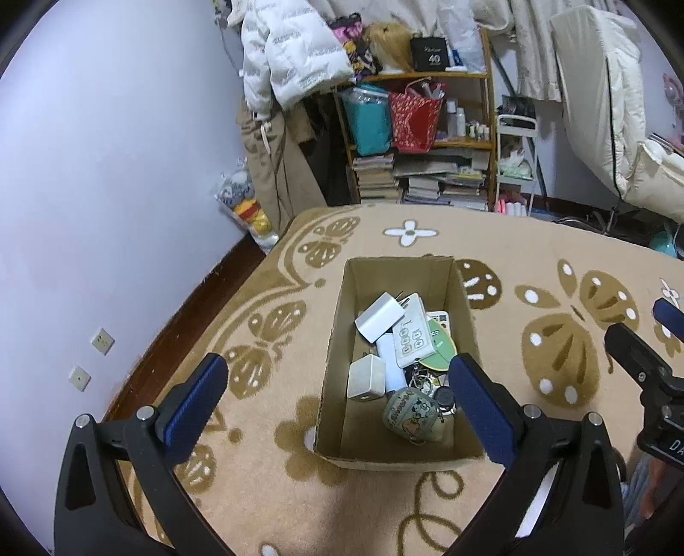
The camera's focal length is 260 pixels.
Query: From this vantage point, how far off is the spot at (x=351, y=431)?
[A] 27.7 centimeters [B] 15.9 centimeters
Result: A
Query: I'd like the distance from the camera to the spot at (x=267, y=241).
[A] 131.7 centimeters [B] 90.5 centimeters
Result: A
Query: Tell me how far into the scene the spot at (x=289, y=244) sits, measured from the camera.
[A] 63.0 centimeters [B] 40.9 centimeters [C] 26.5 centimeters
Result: A
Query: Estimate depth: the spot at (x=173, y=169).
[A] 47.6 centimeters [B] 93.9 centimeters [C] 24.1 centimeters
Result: B
